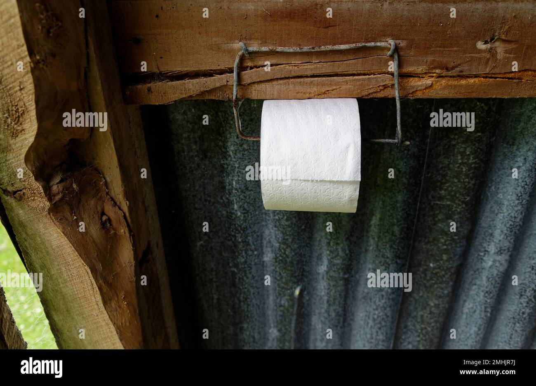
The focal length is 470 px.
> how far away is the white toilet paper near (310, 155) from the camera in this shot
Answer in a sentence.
The estimated depth of the white toilet paper near (310, 155) from the camera is 18.5 inches.
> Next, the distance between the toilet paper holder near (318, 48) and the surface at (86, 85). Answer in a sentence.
Going straight from the toilet paper holder near (318, 48) to the surface at (86, 85) covers 9.2 inches.
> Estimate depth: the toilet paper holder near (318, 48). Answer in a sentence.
The toilet paper holder near (318, 48) appears at a camera distance of 18.7 inches.
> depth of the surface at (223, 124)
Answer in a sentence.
Seen from the camera, the surface at (223, 124) lies at a depth of 22.4 inches.
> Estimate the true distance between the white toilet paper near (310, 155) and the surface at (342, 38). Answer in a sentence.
The real-world distance between the white toilet paper near (310, 155) and the surface at (342, 38) is approximately 4.8 inches.
